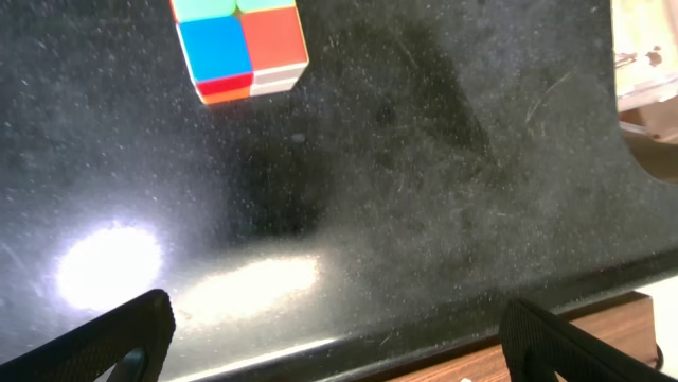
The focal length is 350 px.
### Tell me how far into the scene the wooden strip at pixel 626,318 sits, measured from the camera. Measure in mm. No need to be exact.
254 mm

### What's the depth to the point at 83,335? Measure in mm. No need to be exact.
70 mm

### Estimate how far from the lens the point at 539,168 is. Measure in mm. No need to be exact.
242 mm

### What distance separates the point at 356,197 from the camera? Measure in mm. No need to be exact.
208 mm

